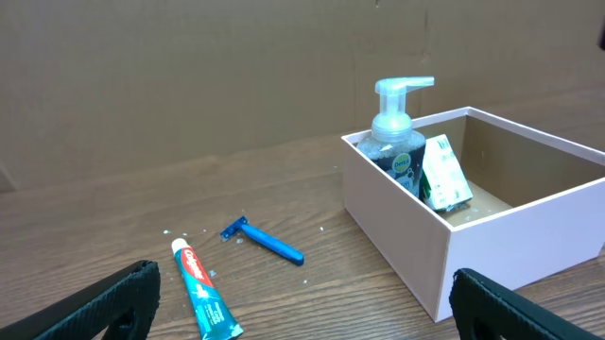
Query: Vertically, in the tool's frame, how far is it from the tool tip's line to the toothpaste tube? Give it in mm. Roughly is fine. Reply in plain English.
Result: Roughly 166 mm down.
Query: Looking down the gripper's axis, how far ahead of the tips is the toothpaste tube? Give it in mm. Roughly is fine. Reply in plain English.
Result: 108 mm more.
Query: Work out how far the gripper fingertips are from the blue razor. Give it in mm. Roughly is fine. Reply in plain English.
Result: The blue razor is 247 mm away.
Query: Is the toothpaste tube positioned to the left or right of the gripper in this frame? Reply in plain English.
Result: My answer: left.
